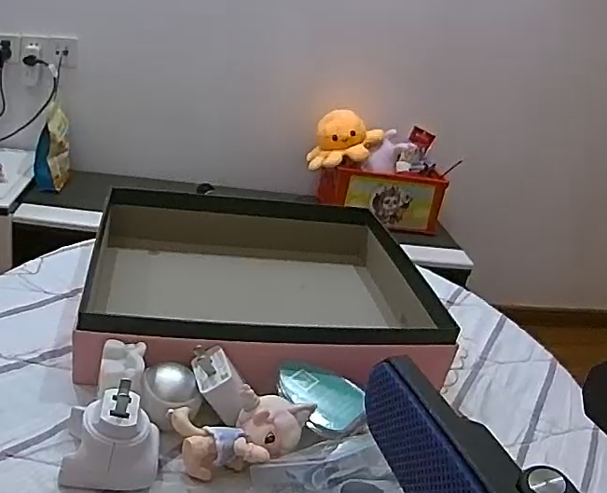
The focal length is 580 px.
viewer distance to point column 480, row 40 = 1.62m.
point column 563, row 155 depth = 1.83m.
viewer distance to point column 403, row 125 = 1.69m.
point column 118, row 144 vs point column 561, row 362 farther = Point column 561, row 362.
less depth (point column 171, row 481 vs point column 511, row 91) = Point column 171, row 481.
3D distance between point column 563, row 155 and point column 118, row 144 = 1.47m.
